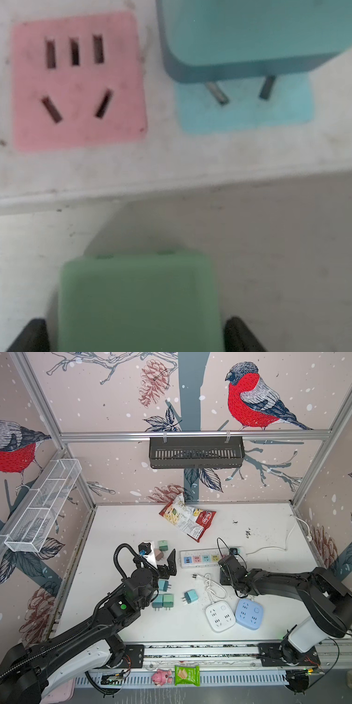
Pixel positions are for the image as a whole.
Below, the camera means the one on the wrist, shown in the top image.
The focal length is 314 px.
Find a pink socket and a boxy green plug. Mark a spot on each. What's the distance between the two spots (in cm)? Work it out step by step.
Pink socket: at (78, 79), depth: about 8.1 cm
Boxy green plug: at (138, 340), depth: about 7.6 cm
Gap in the image plane: about 6.2 cm
Depth gap = 8.1 - 7.6 = 0.5 cm
Straight-line distance = sqrt(gap in the image plane^2 + depth gap^2) = sqrt(6.2^2 + 0.5^2) = 6.2 cm
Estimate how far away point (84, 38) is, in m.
0.08
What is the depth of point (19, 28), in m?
0.08
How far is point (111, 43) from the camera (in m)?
0.08
